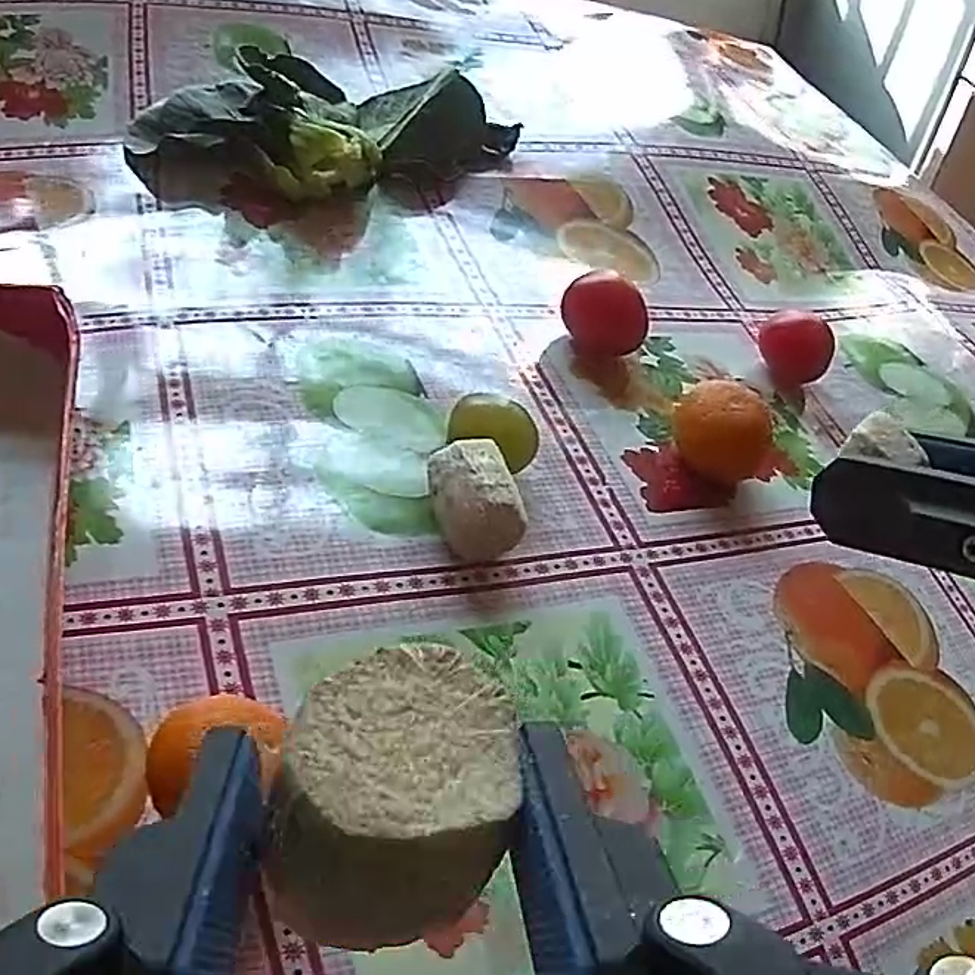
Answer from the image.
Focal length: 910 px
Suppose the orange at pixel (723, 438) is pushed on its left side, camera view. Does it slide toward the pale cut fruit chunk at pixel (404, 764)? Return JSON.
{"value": "no"}
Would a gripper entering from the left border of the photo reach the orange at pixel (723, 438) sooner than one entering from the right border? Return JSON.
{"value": "no"}
